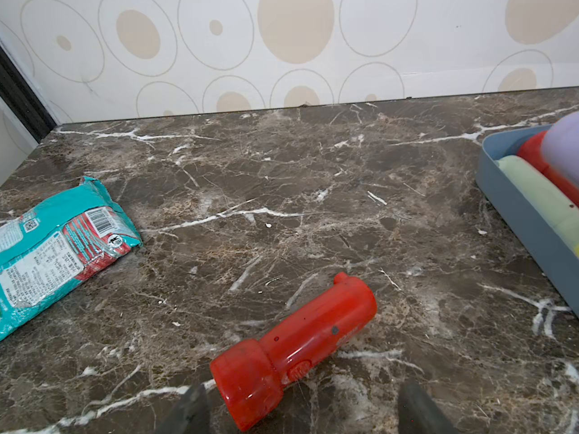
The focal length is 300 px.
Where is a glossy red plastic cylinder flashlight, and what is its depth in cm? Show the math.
Pixel: (259, 366)
Edge pixels: (224, 399), (368, 286)
Apparent size = √((368 - 224)² + (399 - 286)²) = 183 px
True size ≈ 11.7 cm
Depth = focal length · true size / apparent size = 300 · 11.7 / 183 = 19.2 cm
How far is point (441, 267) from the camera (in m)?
0.268
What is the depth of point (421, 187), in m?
0.332
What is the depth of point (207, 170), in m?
0.379
